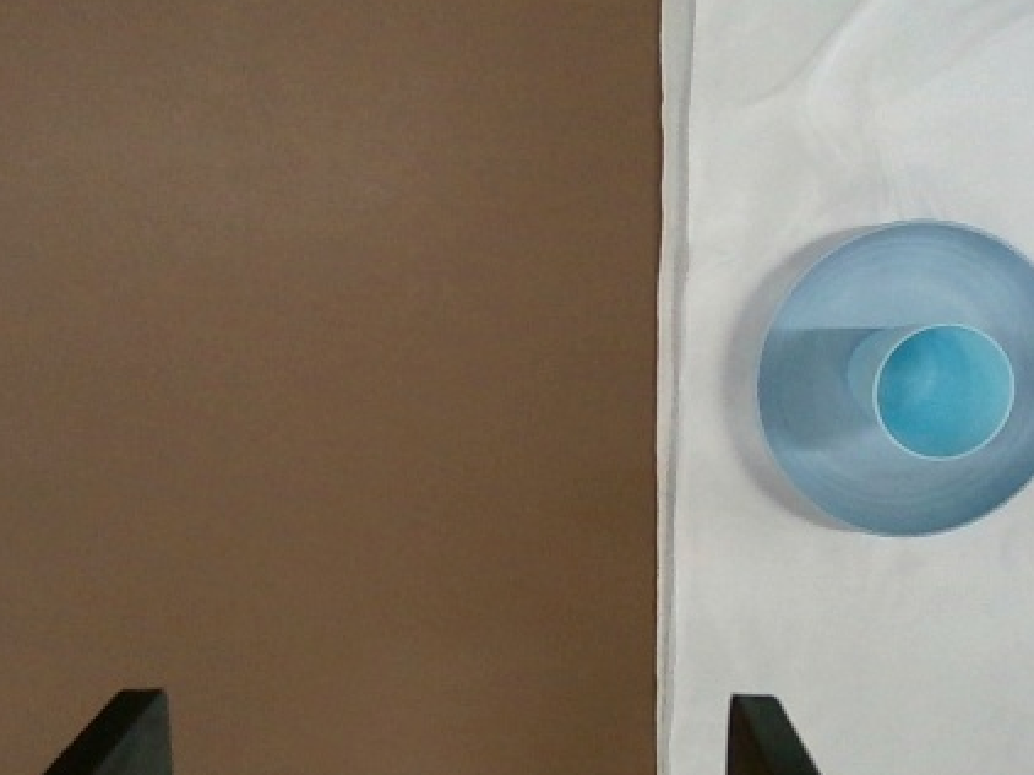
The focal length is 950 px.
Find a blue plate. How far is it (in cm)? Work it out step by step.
Position in the image: (917, 271)
Edge pixels: (802, 491), (1031, 262)
Size in the image = √((1031 - 802)² + (491 - 262)²) = 324 px
Physical size ≈ 20.1 cm
Distance = focal length × physical size / size in the image = 950 × 20.1 / 324 = 58.9 cm
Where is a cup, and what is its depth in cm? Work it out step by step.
Position in the image: (937, 386)
Edge pixels: (851, 392), (1013, 392)
Size in the image = 1013 - 851 = 162 px
Physical size ≈ 9.3 cm
Distance = focal length × physical size / size in the image = 950 × 9.3 / 162 = 54.5 cm
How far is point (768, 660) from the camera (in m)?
0.637
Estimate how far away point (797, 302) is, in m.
0.598
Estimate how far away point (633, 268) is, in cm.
60.2
